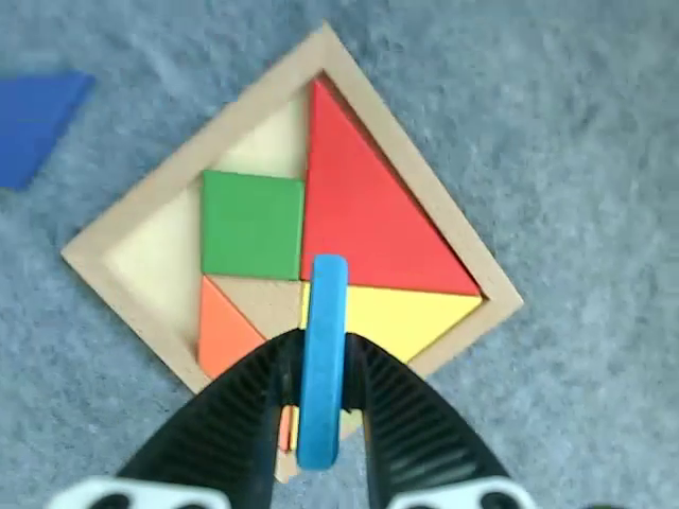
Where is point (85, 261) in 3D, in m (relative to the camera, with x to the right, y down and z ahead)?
(-0.092, 0.002, 0.166)

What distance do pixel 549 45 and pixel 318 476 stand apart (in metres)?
0.190

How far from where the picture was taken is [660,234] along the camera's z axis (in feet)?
0.626

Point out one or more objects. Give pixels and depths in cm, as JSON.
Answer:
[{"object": "green square", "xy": [253, 225], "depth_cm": 16.6}, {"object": "yellow triangle", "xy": [414, 316], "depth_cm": 17.9}, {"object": "tray", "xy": [424, 170], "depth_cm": 17.0}]

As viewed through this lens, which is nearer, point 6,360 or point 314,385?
point 314,385

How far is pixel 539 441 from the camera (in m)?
0.208

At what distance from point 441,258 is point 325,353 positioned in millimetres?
78

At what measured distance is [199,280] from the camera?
17.8 centimetres

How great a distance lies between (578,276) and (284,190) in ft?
0.397

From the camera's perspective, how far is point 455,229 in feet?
0.571

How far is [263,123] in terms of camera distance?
0.161 metres

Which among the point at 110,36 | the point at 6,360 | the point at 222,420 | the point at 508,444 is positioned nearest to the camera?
the point at 222,420

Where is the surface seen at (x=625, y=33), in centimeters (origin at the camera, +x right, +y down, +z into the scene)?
(9.8, -8.0, 17.2)

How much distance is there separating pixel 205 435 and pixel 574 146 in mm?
161

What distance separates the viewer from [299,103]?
0.162 meters

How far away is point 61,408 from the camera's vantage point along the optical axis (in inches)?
7.31

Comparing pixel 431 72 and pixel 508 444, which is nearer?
pixel 431 72

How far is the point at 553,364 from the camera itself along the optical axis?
200 millimetres
